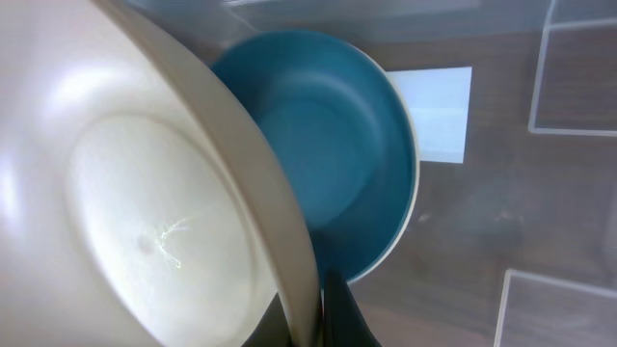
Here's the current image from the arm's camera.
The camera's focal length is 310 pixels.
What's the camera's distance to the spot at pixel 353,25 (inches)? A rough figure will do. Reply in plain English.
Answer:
Along the camera's viewing axis, the spot at pixel 353,25 is 11 inches out.
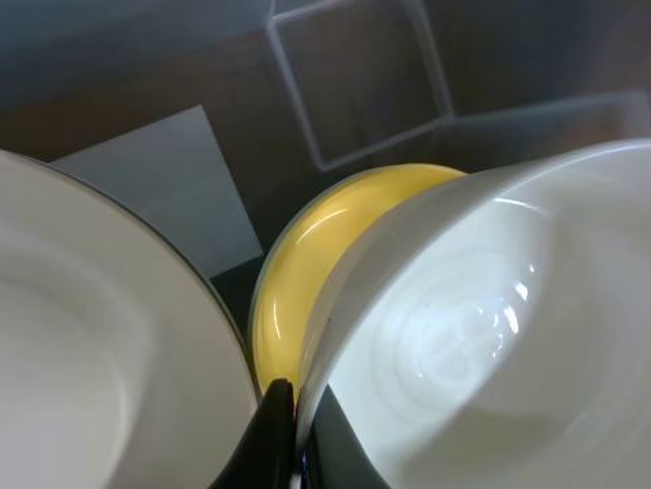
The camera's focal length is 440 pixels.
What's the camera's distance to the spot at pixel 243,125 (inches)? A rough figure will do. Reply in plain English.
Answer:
Along the camera's viewing axis, the spot at pixel 243,125 is 8 inches out.
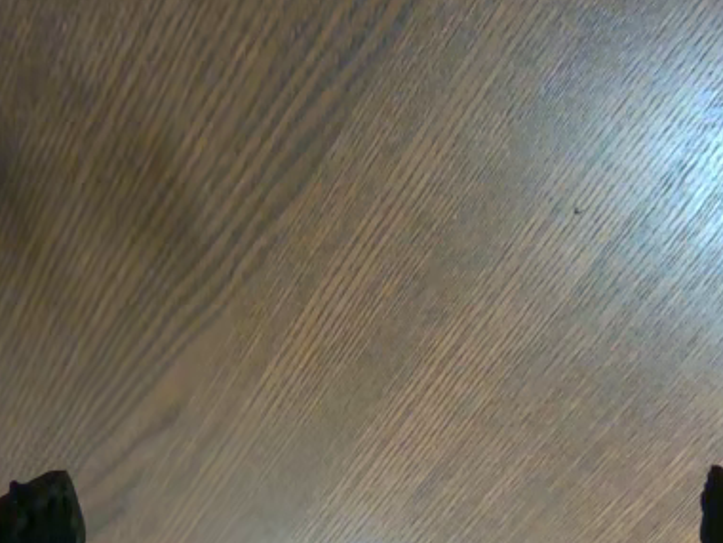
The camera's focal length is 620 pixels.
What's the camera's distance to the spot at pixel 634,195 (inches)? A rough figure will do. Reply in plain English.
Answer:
Along the camera's viewing axis, the spot at pixel 634,195 is 8 inches out.
